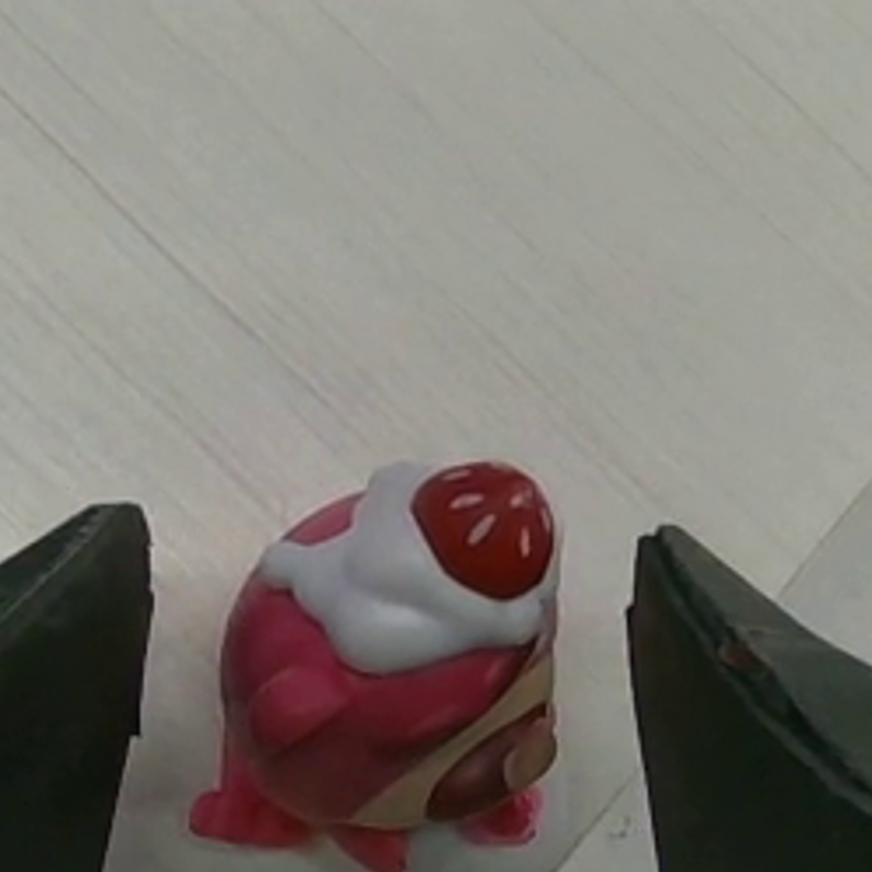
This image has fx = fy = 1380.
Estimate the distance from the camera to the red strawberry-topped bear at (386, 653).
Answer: Estimated at 12.8cm.
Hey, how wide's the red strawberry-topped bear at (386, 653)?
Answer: About 3.3cm.
